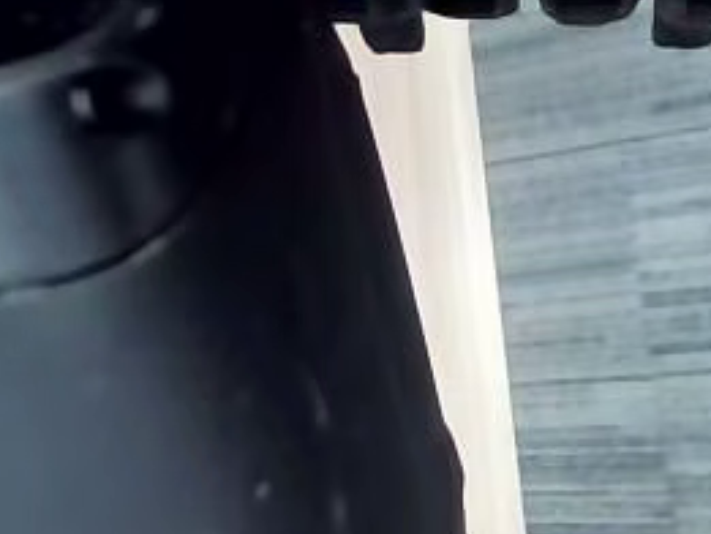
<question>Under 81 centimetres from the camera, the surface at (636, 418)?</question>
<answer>Yes.</answer>
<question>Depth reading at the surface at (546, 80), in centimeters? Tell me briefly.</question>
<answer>Around 65.5 centimetres.</answer>
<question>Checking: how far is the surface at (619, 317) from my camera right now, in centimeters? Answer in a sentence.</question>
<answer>The camera is 62.6 centimetres from the surface at (619, 317).</answer>
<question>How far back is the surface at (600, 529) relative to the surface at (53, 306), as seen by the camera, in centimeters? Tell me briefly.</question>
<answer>Close to 58.5 centimetres.</answer>
